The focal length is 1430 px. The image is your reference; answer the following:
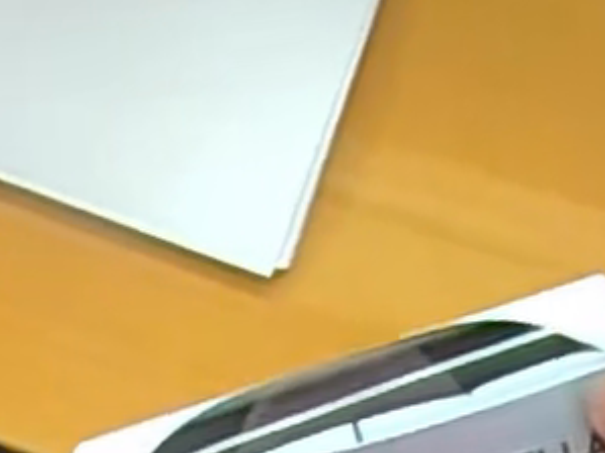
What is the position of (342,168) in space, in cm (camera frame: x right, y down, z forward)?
(1.1, -1.6, 39.9)

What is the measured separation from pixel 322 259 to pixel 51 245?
75mm

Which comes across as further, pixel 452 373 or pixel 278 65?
pixel 278 65

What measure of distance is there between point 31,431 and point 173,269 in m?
0.058

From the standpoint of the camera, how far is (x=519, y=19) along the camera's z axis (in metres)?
0.424

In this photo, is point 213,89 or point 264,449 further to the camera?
point 213,89

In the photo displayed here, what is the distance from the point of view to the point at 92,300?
38.7cm

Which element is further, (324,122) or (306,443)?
(324,122)

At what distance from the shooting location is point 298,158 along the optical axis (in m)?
0.396

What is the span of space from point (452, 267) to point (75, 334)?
0.342 ft

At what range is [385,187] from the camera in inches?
15.71

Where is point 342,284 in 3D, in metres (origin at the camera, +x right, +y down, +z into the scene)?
(0.011, 0.016, 0.391)

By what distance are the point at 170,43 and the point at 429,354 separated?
0.137 meters

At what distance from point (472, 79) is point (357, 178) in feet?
0.161

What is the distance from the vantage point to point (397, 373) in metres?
0.305

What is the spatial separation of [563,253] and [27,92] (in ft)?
0.508

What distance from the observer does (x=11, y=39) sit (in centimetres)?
39.6

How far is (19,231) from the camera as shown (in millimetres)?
390

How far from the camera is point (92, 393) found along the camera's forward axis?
38.0 cm

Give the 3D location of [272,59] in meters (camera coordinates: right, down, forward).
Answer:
(-0.009, -0.046, 0.400)

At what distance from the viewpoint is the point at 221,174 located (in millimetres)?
394
